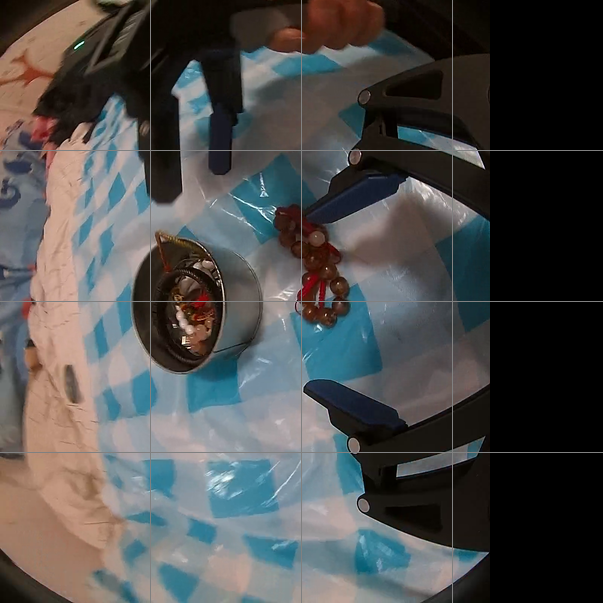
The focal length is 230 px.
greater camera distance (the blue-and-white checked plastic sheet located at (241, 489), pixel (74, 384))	Pixel (74, 384)
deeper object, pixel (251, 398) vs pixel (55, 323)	Pixel (55, 323)
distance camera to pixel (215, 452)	164 mm
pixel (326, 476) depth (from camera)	134 mm
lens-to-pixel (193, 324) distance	178 mm
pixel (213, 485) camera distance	152 mm
